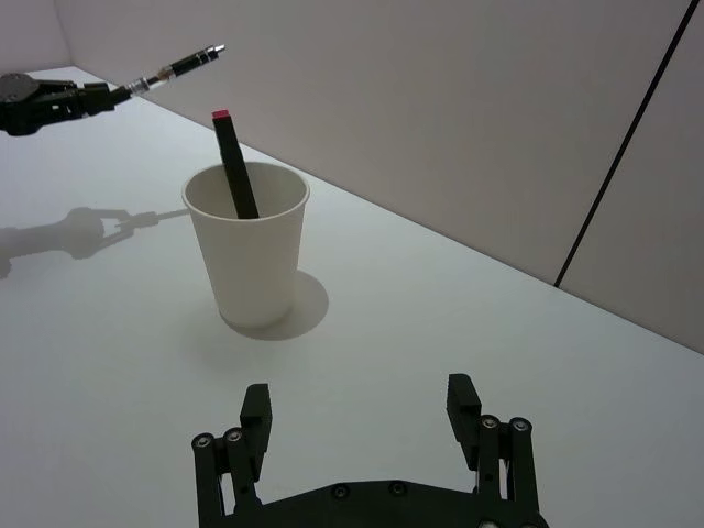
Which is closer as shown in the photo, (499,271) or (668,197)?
(668,197)

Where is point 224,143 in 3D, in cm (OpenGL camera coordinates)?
(-9.3, 9.1, -32.4)

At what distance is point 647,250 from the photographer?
36.8 cm

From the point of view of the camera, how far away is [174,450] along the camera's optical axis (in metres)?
0.282

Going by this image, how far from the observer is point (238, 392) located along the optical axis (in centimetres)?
32.0

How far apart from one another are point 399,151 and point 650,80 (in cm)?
23.8

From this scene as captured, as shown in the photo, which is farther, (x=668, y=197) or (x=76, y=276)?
(x=76, y=276)

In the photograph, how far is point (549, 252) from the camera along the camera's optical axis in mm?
429

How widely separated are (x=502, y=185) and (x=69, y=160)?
563mm

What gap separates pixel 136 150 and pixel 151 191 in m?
0.130

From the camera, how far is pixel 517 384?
34.8 cm

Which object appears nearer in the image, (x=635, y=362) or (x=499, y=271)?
(x=635, y=362)

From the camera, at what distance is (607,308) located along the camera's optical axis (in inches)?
16.41

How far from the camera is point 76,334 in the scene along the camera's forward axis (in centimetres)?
35.2

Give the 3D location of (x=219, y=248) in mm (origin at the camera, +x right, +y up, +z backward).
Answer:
(-90, 11, -300)

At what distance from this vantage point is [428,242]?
0.484m

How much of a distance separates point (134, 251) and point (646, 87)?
1.539 feet

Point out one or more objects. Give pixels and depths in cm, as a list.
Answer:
- pen holder (254, 256): 30.6 cm
